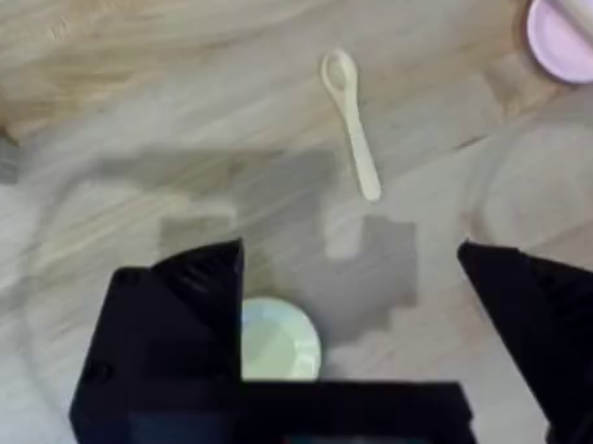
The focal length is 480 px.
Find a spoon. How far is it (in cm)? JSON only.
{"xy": [337, 71], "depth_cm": 34.8}
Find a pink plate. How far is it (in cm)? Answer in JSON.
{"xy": [570, 58], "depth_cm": 35.9}
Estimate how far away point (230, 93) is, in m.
0.34
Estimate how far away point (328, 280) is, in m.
0.35
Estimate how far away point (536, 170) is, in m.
0.36
